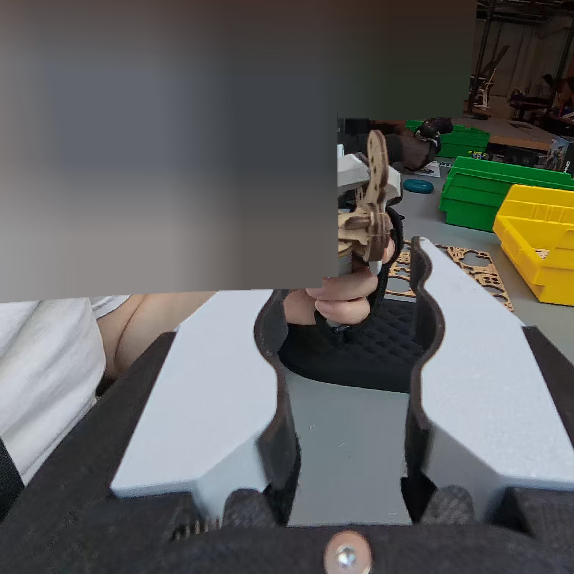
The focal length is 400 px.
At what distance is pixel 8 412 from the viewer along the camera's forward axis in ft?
0.86

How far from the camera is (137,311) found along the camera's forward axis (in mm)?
405

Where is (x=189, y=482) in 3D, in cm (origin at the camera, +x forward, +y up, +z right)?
(6.7, -3.0, -1.4)

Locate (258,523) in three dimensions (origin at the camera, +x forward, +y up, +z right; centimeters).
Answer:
(5.9, -3.3, -0.3)

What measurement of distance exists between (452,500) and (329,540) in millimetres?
19

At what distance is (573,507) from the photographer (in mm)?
53

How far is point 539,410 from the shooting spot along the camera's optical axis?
6.7cm

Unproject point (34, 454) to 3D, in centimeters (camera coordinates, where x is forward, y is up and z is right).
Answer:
(27.4, -9.9, -14.4)

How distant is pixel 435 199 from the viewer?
2.961 feet

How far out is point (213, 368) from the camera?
0.09 meters

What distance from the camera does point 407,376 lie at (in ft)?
1.06

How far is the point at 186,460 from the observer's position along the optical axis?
2.76 inches

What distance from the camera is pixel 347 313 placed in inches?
11.32
